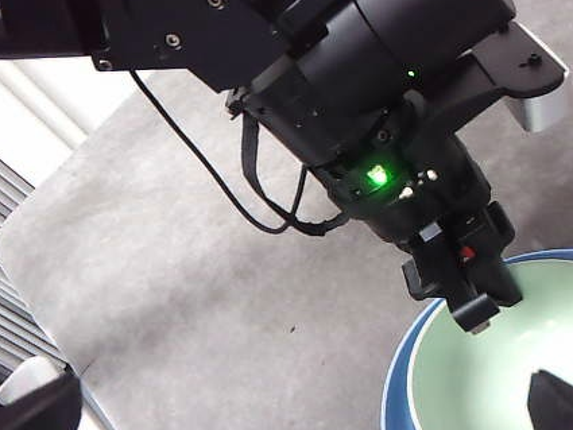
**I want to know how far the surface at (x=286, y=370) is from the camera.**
approximately 45.0 cm

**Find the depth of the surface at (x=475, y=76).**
approximately 25.2 cm

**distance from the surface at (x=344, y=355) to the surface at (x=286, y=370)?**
approximately 4.8 cm

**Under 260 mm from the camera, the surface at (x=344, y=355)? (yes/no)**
no

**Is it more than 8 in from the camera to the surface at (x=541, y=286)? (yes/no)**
yes

